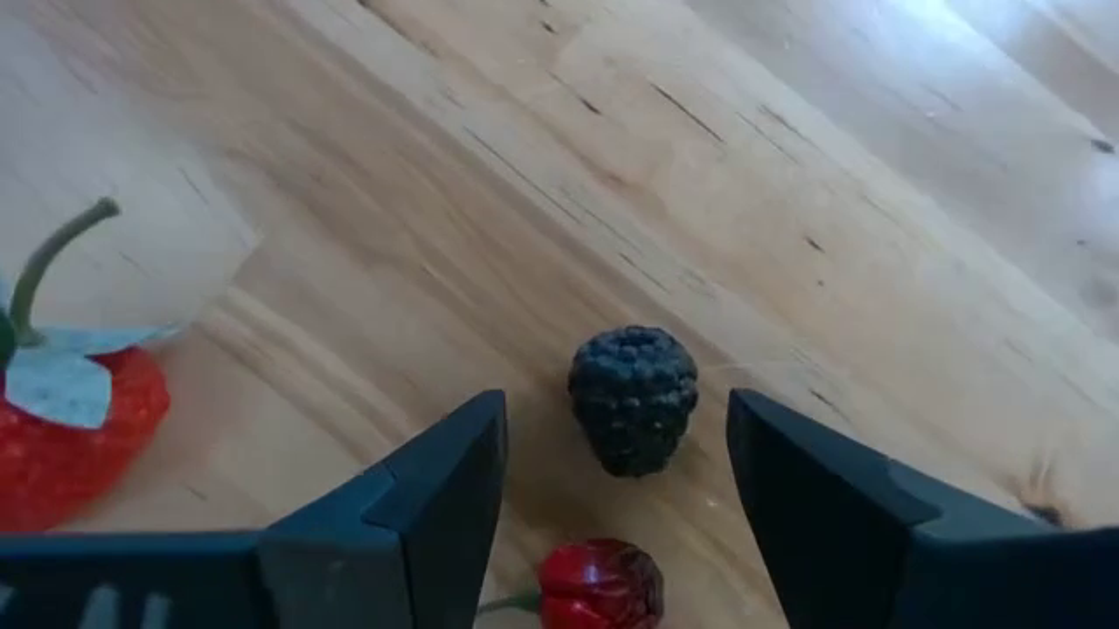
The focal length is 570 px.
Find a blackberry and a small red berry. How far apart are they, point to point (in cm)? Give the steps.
Blackberry: pixel (633, 400), depth ≈ 9.7 cm
Small red berry: pixel (598, 586), depth ≈ 9.7 cm
Gap in the image plane ≈ 3.2 cm
Depth gap = 9.7 − 9.7 = 0.0 cm
Distance = √(gap in the image plane² + depth gap²) = √(3.2² + 0.0²) = 3.2 cm
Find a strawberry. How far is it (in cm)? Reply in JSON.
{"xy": [70, 420], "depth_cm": 7.6}
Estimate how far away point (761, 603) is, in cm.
11.3
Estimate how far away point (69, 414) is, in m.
0.076
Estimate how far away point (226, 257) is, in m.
0.107
